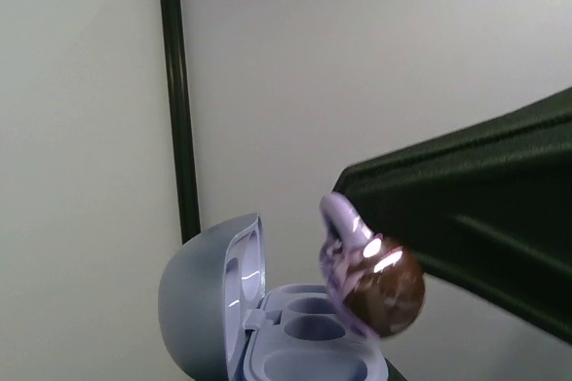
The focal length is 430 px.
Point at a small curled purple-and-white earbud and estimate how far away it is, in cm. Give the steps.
Position in the image: (373, 273)
Edge pixels: (324, 243), (414, 320)
Apparent size = √((414 - 324)² + (320 - 243)²) = 118 px
Actual size ≈ 2.2 cm
Depth = focal length × actual size / apparent size = 430 × 2.2 / 118 = 8.0 cm
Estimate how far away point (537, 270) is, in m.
0.085
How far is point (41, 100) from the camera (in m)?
0.625
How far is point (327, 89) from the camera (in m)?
0.749
